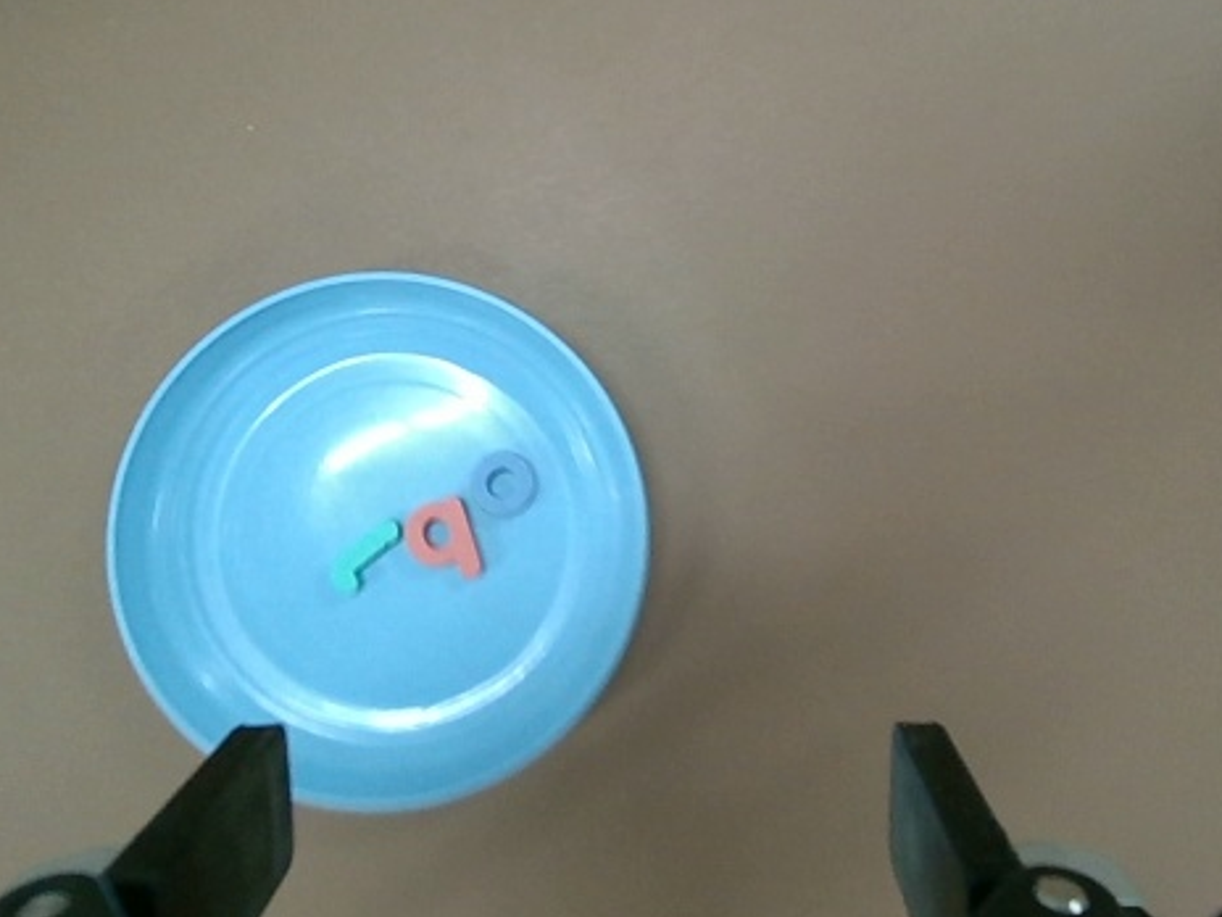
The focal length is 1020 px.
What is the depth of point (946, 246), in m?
0.423
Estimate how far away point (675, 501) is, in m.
0.408
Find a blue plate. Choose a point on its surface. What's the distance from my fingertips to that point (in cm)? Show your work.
Where the fingertips would meet: at (594, 745), depth: about 16.4 cm
Blue plate: at (377, 533), depth: about 39.4 cm
Ahead = object depth - fingertip depth = 39.4 - 16.4 = 23.0 cm
Right of the fingertips: about -9.8 cm
Down from the fingertips: about 0.5 cm
Distance = sqrt(ahead^2 + right^2 + down^2) = sqrt(23.0^2 + (-9.8)^2 + 0.5^2) = 25.0 cm
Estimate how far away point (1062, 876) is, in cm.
10.6
